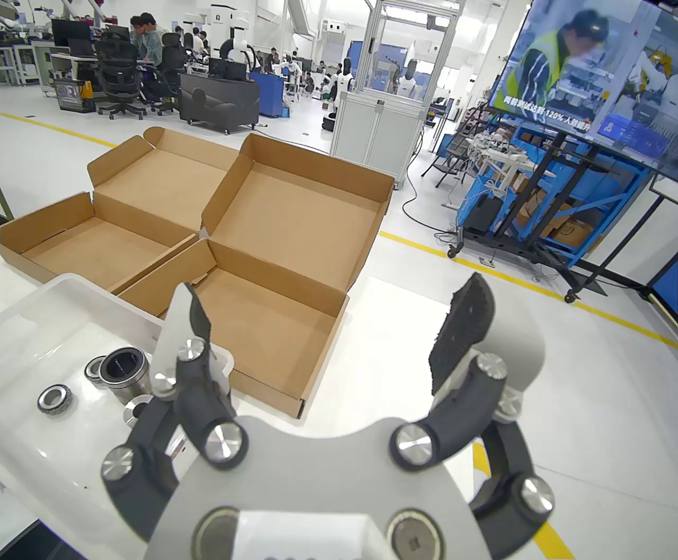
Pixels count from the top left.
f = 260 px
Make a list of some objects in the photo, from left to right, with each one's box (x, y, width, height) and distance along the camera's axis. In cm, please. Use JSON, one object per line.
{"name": "brown cardboard box", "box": [0, 191, 198, 103], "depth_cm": 53.6}
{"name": "metal bearing ring", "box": [84, 355, 21, 32], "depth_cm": 33.8}
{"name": "brown cardboard box", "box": [88, 127, 150, 110], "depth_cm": 61.1}
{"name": "black office chair", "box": [94, 40, 53, 80], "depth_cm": 269.7}
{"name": "metal cylinder", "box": [100, 347, 52, 58], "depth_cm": 31.6}
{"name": "black computer monitor", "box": [105, 24, 25, 17], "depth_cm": 269.0}
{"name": "brown cardboard box", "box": [121, 135, 272, 282], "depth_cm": 51.0}
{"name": "metal cylinder", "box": [123, 395, 30, 33], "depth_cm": 28.2}
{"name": "black office chair", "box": [141, 33, 44, 83], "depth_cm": 302.5}
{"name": "black computer monitor", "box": [208, 58, 38, 23], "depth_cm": 270.2}
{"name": "brown cardboard box", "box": [511, 173, 18, 21], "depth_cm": 193.4}
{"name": "brown cardboard box", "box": [516, 189, 56, 48], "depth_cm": 196.7}
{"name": "brown cardboard box", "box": [552, 218, 42, 30], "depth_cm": 185.5}

